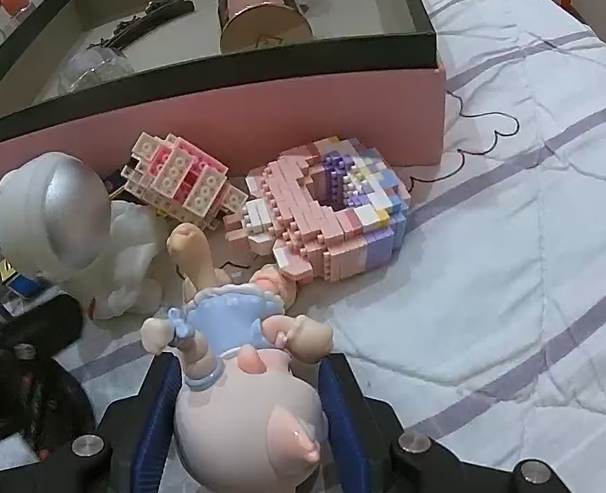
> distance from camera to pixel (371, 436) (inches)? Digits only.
3.2
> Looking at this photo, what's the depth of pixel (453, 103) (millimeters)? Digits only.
183
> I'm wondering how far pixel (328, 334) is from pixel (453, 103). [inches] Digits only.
5.1
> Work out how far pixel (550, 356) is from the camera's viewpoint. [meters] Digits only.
0.116
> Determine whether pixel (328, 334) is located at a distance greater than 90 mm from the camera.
Yes
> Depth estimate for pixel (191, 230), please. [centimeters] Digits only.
12.4
